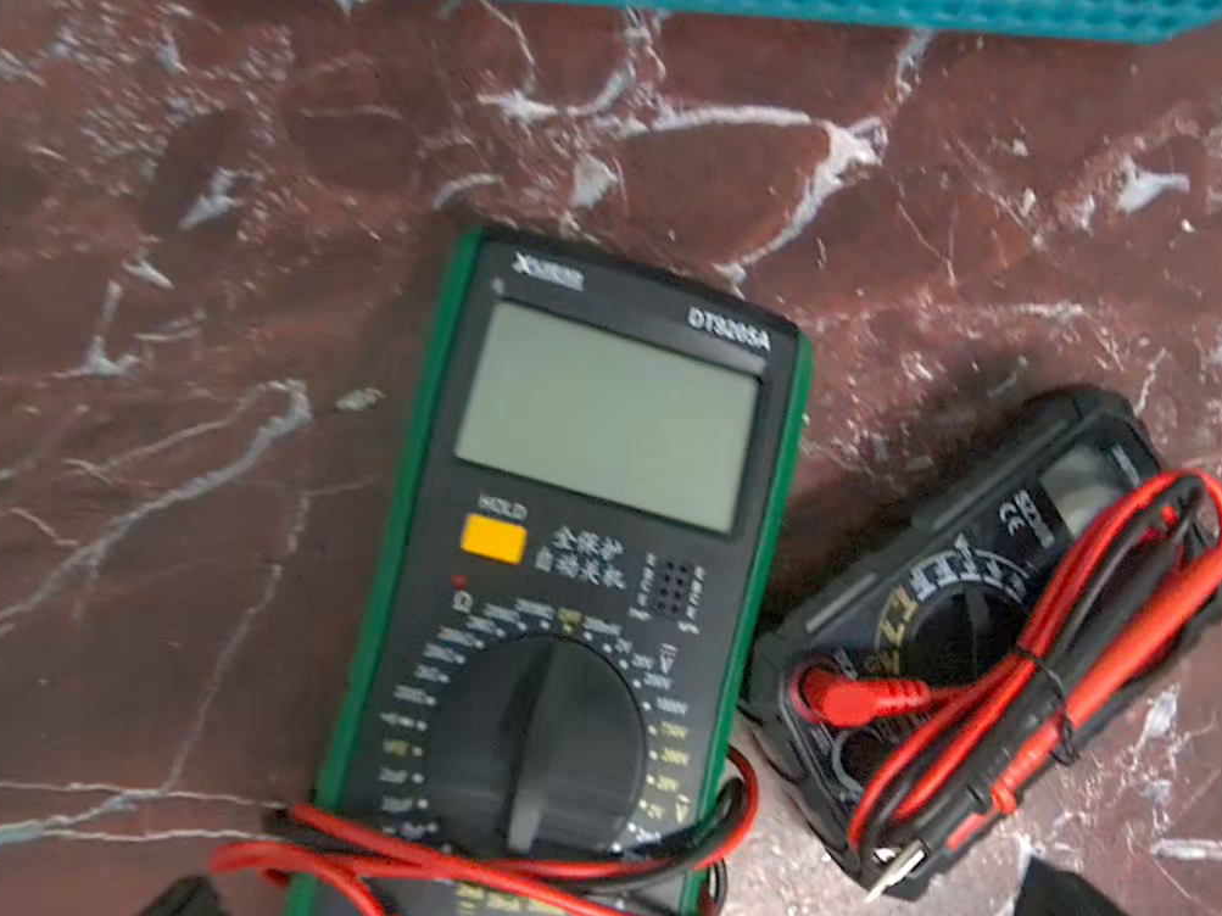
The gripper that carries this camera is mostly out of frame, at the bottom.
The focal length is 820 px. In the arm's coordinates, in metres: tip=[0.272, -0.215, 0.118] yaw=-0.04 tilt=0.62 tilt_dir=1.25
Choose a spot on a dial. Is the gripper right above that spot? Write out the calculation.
Dial: at (541, 719)
Going straight down, the gripper lands at: (556, 760)
Offset right in the picture ≈ -0.002 m
Offset up in the picture ≈ 0.008 m
Picture right, in the arm's axes = (cos(yaw), sin(yaw)) = (cos(-0.04), sin(-0.04)) = (0.999, -0.040)
Picture up, in the arm's axes = (-sin(yaw), cos(yaw)) = (0.040, 0.999)
Move = offset right × picture right + offset up × picture up = -0.002 × (0.999, -0.040) + 0.008 × (0.040, 0.999) = (-0.002, 0.008) m
New position = tip + move = (0.272, -0.215) + (-0.002, 0.008) = (0.270, -0.207) m
Distance to move = √((-0.002)² + 0.008²) = 0.008 m
Lined up (within 0.02 m)? 0.008 < 0.02, so yes
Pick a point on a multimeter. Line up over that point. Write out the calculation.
Multimeter: at (590, 496)
Going straight down, the gripper lands at: (556, 760)
Offset right in the picture ≈ 0.008 m
Offset up in the picture ≈ 0.050 m
Picture right, in the arm's axes = (cos(yaw), sin(yaw)) = (cos(-0.04), sin(-0.04)) = (0.999, -0.040)
Picture up, in the arm's axes = (-sin(yaw), cos(yaw)) = (0.040, 0.999)
Move = offset right × picture right + offset up × picture up = 0.008 × (0.999, -0.040) + 0.050 × (0.040, 0.999) = (0.010, 0.050) m
New position = tip + move = (0.272, -0.215) + (0.010, 0.050) = (0.282, -0.165) m
Distance to move = √(0.010² + 0.050²) = 0.051 m
Lined up to begin with (within 0.02 m)? 0.051 ≥ 0.02, so no
